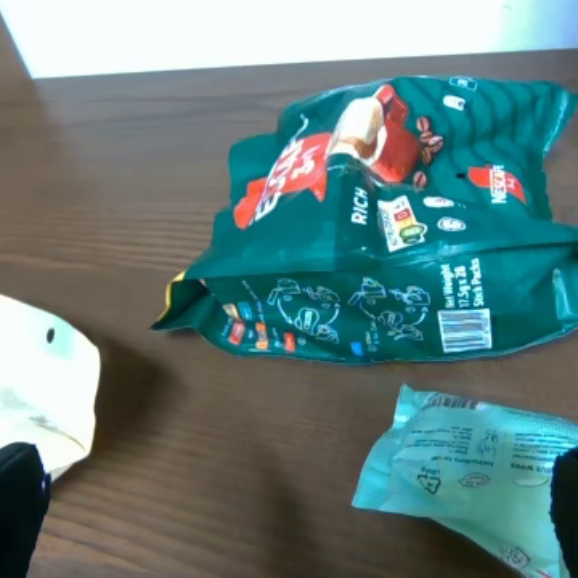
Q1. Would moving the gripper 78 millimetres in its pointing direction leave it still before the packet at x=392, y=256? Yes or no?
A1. Yes.

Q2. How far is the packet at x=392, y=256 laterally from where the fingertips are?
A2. 43 millimetres right.

